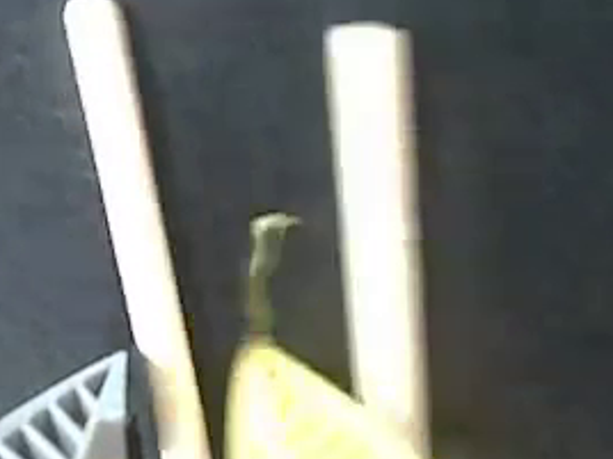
The range from the camera to the chopstick seen at (147, 229) is 132 millimetres.
The distance between the lens and pixel (174, 398) is 140 millimetres.
Pixel (588, 117) has a depth from the camera of 127 millimetres.
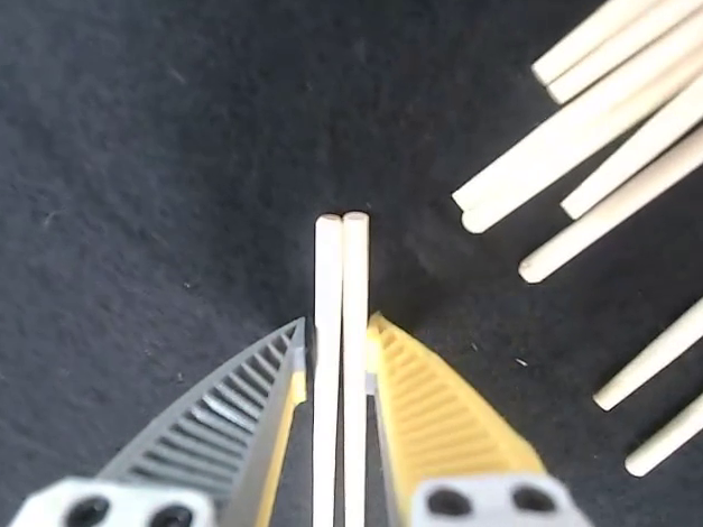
The range from the camera to the loose chopsticks seen at (580, 136) is 99 millimetres.
The distance between the lens and pixel (395, 95) is 95 millimetres.
Pixel (509, 185) has a depth from the camera of 104 millimetres.
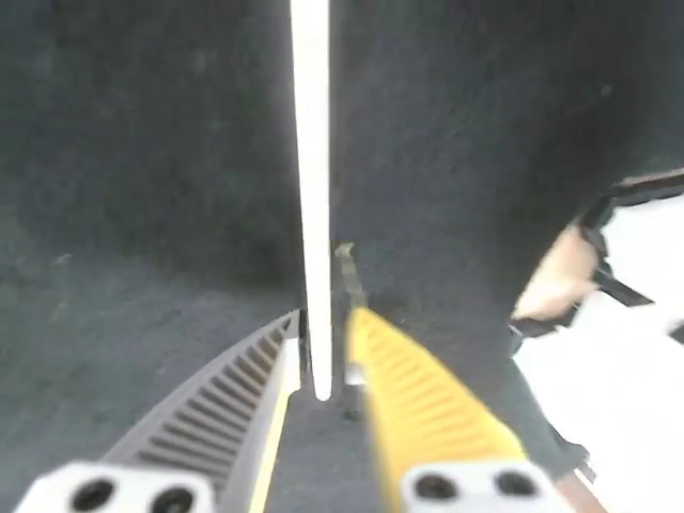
The range from the camera to pixel (584, 361) is 201 millimetres.
The distance between the lens and pixel (423, 81) is 122 millimetres.
Pixel (564, 289) has a depth from the camera of 177 millimetres.
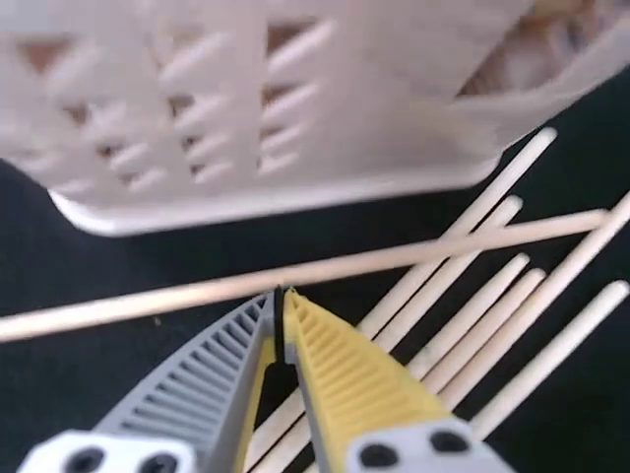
The range from the camera to the basket seen at (296, 197) is 141 millimetres.
The distance between the lens and pixel (60, 395) is 121 millimetres.
Pixel (55, 381) has a depth from the camera of 122 millimetres.
